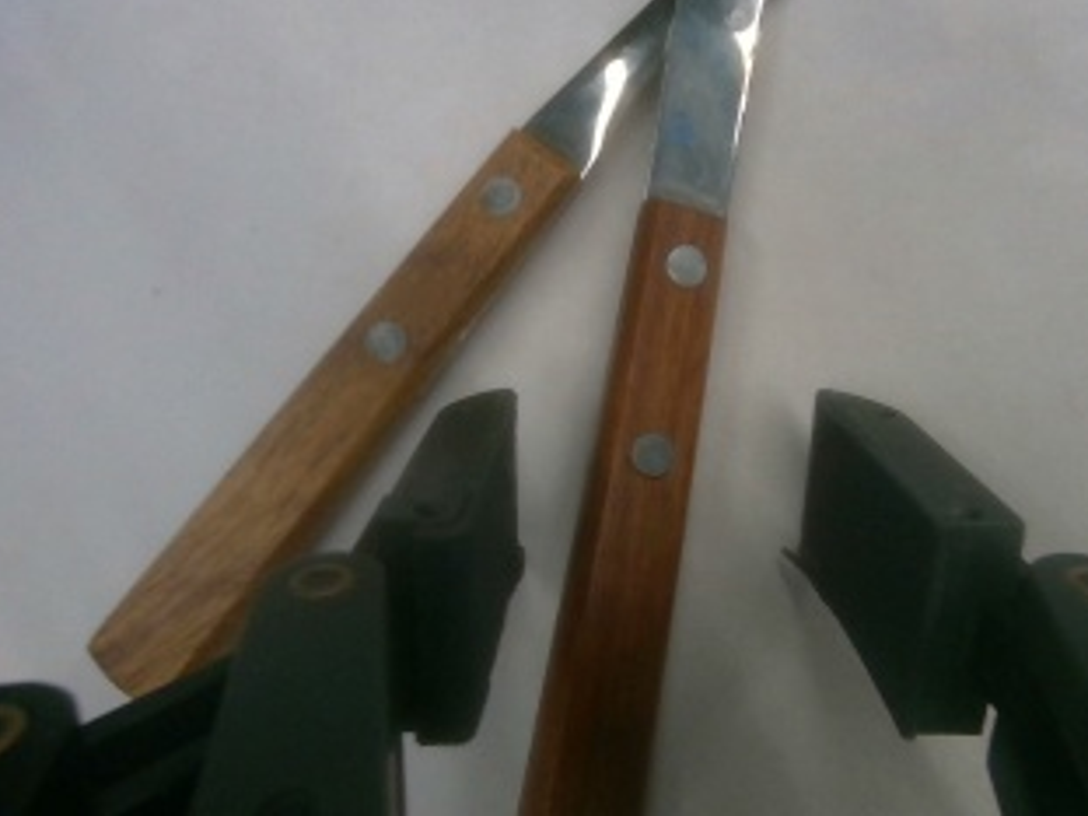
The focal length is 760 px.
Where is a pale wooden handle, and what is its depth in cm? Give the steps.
Position in the image: (169, 628)
Edge pixels: (124, 685), (558, 159)
Span in pixels = sqrt((558 - 124)**2 + (685 - 159)**2) = 682 px
True span ~ 9.6 cm
Distance = focal length * true span / span in pixels = 760 * 9.6 / 682 = 10.7 cm
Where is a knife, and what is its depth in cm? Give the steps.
Position in the image: (606, 660)
Edge pixels: (607, 389), (700, 405)
Span in pixels = sqrt((700 - 607)**2 + (405 - 389)**2) = 94 px
True span ~ 1.3 cm
Distance = focal length * true span / span in pixels = 760 * 1.3 / 94 = 10.5 cm
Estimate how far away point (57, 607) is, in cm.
11.9
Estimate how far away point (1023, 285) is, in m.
0.114
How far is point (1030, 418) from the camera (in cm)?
11.1
